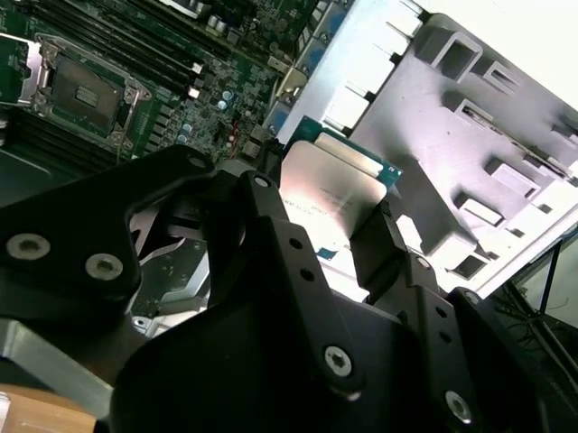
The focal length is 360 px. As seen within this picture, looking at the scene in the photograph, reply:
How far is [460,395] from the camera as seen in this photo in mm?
70

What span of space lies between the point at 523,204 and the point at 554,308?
4.554ft

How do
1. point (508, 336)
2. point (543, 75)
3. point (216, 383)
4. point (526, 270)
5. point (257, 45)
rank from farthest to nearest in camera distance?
point (526, 270) → point (543, 75) → point (257, 45) → point (508, 336) → point (216, 383)

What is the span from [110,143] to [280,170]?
0.28m

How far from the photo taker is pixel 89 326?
0.210 feet

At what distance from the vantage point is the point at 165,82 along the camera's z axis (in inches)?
12.38

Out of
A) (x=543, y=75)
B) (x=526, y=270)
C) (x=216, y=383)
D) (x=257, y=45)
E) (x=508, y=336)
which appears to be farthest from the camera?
(x=526, y=270)

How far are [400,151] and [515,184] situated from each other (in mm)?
127

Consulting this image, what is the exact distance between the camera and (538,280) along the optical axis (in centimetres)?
131.7

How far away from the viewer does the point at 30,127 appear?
0.34 metres

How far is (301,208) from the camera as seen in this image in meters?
0.15

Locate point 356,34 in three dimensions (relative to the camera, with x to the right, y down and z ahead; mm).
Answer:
(31, -82, 161)

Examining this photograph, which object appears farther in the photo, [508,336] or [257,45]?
[257,45]

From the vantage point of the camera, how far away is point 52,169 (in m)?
0.36

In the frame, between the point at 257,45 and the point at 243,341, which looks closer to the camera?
the point at 243,341

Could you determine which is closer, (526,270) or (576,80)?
(576,80)

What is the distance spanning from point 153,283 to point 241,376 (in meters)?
0.26

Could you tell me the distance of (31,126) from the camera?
1.106 ft

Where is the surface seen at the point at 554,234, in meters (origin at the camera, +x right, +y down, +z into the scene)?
(0.319, 0.025, 0.422)

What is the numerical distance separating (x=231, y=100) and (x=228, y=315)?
0.928 feet

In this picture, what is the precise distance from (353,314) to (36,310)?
6.4cm

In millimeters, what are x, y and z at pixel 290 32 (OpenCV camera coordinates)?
(2, -151, 295)

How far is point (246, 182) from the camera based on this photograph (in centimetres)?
11.1
